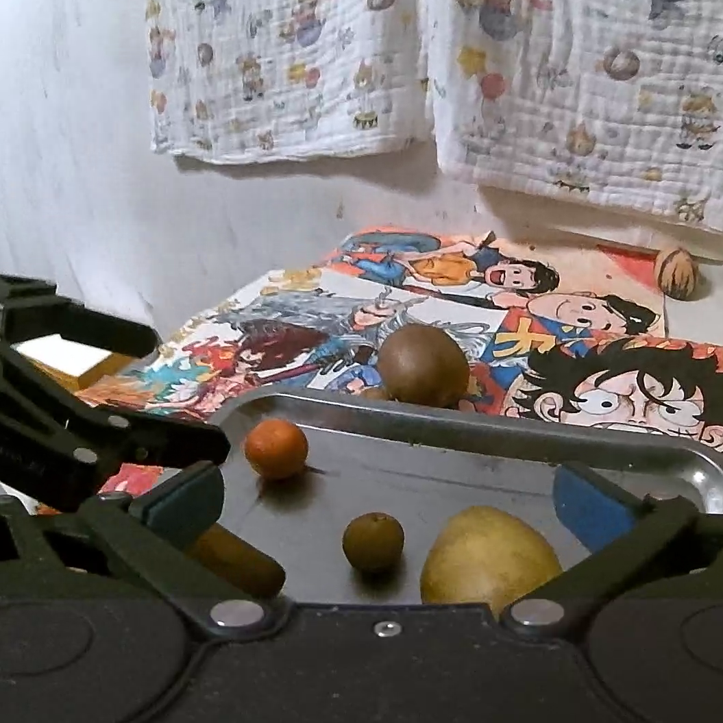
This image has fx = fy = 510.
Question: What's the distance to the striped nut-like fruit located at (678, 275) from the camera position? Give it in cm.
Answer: Depth: 44.2 cm.

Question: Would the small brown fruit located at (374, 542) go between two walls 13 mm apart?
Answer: No

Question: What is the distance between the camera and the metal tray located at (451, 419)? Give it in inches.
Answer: Around 11.4 in.

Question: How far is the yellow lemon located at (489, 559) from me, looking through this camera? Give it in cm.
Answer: Approximately 16.3 cm.

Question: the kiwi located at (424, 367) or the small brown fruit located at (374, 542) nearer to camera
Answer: the small brown fruit

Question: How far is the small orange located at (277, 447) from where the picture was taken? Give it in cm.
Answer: Close to 26.3 cm.

